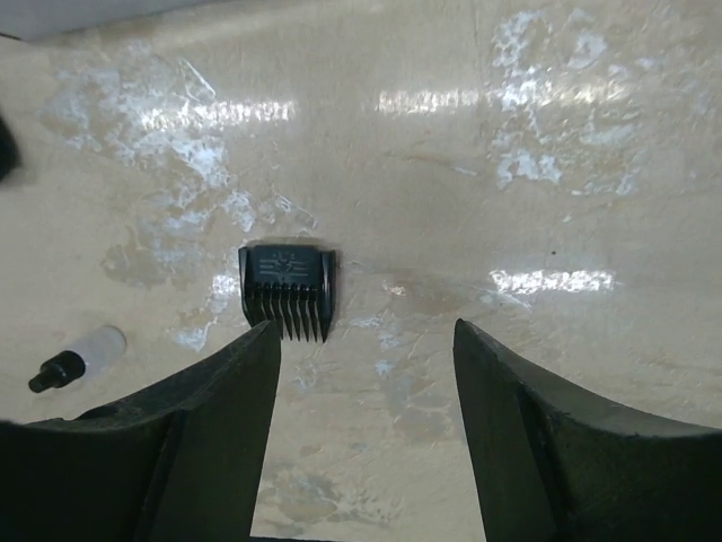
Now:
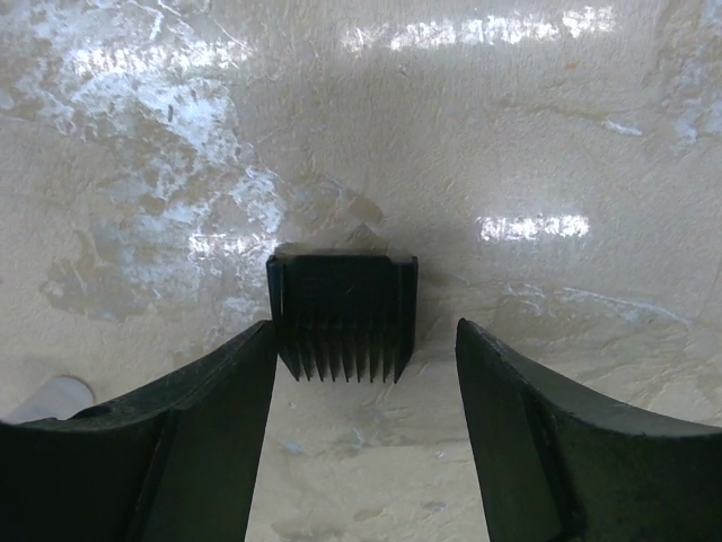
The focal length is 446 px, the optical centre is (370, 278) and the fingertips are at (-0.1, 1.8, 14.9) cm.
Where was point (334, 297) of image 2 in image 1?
[280, 273]
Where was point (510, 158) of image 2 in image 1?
[394, 188]
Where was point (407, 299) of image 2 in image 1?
[331, 280]
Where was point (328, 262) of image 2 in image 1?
[277, 250]
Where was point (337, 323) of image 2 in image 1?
[284, 293]
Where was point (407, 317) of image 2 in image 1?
[331, 292]
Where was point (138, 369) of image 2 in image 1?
[156, 324]
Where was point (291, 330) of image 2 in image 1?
[254, 296]
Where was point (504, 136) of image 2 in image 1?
[390, 174]
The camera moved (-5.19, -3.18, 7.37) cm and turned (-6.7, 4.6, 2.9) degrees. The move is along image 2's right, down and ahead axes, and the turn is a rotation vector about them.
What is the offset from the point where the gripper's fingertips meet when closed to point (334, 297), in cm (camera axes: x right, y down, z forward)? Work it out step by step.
Match in image 1: (280, 273)
Lens distortion: small
With the camera's turn undone = (280, 273) rotated by (6.7, -4.6, -2.9) degrees = (240, 226)
Parallax in x = 240 - 334 = -94 px
Pixels from centre = 240 - 370 = -130 px
Depth = (focal length * move right - pixels from centre * move ahead) / parallax = (446 * (-5.19) - (-130) * 7.37) / (-94) = (-2314.74 - (-958.1)) / (-94) = -1356.64 / (-94) = 14.4 cm
Right of the camera = (x - centre x) * depth / focal length = (334 - 370) * 14.4 / 446 = -1.2 cm
Down from the camera = (y - centre y) * depth / focal length = (297 - 278) * 14.4 / 446 = 0.6 cm
Offset = (right, down, depth) - fingertips = (-1.2, 0.6, 14.4) - (-0.1, 1.8, 14.9) = (-1.1, -1.2, -0.5) cm
Between the fingers? maybe
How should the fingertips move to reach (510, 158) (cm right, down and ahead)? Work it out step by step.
Match in image 1: (394, 188)
Lens distortion: small
With the camera's turn undone = (394, 188) rotated by (6.7, -4.6, -2.9) degrees = (352, 132)
Parallax in x = 352 - 510 = -158 px
Pixels from centre = 352 - 370 = -18 px
Depth = (focal length * move right - pixels from centre * move ahead) / parallax = (446 * (-5.19) - (-18) * 7.37) / (-158) = (-2314.74 - (-132.66)) / (-158) = -2182.08 / (-158) = 13.8 cm
Right of the camera = (x - centre x) * depth / focal length = (510 - 370) * 13.8 / 446 = 4.3 cm
Down from the camera = (y - centre y) * depth / focal length = (158 - 278) * 13.8 / 446 = -3.7 cm
Offset = (right, down, depth) - fingertips = (4.3, -3.7, 13.8) - (-0.1, 1.8, 14.9) = (4.4, -5.5, -1.1) cm
Between the fingers? no
